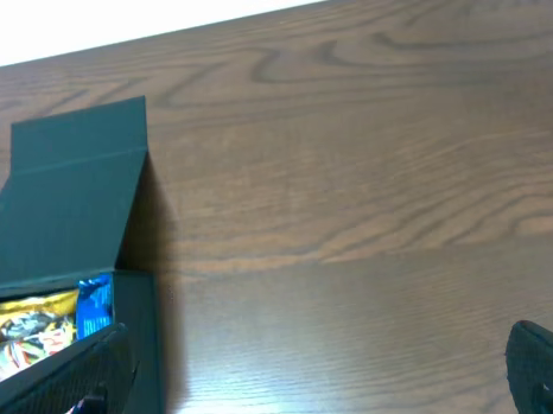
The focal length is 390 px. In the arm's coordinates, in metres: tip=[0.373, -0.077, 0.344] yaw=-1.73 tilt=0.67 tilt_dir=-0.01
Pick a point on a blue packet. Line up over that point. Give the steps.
Blue packet: pixel (95, 288)
Where the gripper would land: (352, 312)
Error right in the image ≈ -0.268 m
Error up in the image ≈ 0.023 m
Image right, in the arm's axes = (cos(yaw), sin(yaw)) = (cos(-1.73), sin(-1.73)) = (-0.159, -0.987)
Image up, in the arm's axes = (-sin(yaw), cos(yaw)) = (0.987, -0.159)
Move = error right × image right + error up × image up = -0.268 × (-0.159, -0.987) + 0.023 × (0.987, -0.159) = (0.065, 0.261) m
New position = tip + move = (0.373, -0.077) + (0.065, 0.261) = (0.438, 0.184) m
Distance to move = √(0.065² + 0.261²) = 0.269 m
Lined up to begin with (within 0.02 m)? 0.269 ≥ 0.02, so no
